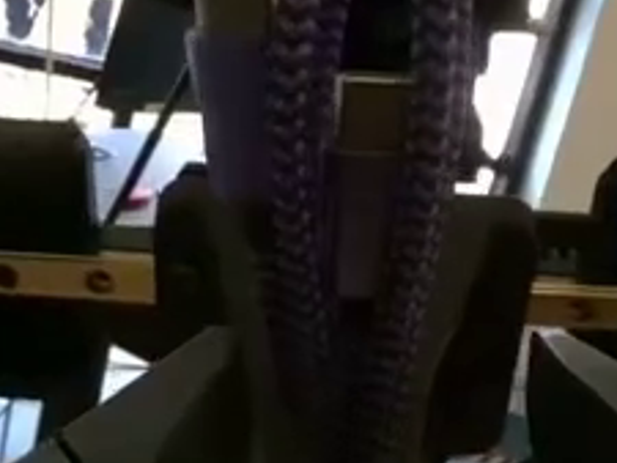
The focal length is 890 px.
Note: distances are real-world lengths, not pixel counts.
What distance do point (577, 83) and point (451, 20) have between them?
3.442 metres

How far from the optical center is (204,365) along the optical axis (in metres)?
0.092

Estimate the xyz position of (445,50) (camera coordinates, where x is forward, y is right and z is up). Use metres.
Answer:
(0.095, 0.015, 0.019)

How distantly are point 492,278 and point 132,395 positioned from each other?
9.9 centimetres

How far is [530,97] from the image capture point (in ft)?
11.986

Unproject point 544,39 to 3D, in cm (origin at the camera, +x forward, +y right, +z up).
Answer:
(357.6, 95.1, 77.7)

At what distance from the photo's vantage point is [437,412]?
177mm

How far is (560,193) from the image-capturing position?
11.225 ft

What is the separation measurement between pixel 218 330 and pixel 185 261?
0.067 meters

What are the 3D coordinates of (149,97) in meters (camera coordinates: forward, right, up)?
(1.083, -0.195, 0.165)

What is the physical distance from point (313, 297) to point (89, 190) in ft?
0.318

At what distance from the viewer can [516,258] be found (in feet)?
0.551

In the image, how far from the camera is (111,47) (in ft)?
3.319

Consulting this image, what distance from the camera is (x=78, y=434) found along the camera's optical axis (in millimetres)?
75

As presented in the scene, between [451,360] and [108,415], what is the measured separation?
10.5cm

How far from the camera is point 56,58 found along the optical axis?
3114 mm

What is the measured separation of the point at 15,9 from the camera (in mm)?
3046
